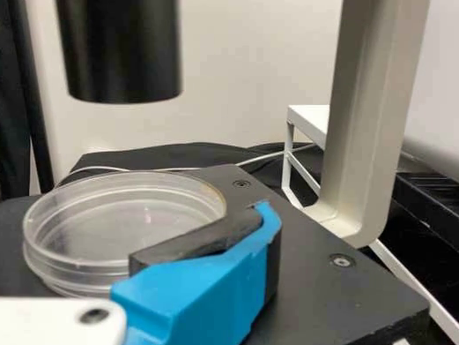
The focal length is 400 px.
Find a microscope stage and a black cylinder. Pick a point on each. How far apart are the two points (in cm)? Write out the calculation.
Microscope stage: pixel (325, 302), depth ≈ 15.2 cm
Black cylinder: pixel (118, 42), depth ≈ 12.7 cm
Offset in the image plane ≈ 11.6 cm
Depth offset = 15.2 - 12.7 = 2.5 cm
Distance = √(offset in the image plane² + depth offset²) = √(11.6² + 2.5²) = 11.9 cm
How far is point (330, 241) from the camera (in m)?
0.193
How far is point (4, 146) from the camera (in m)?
0.793
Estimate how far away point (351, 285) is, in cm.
16.2
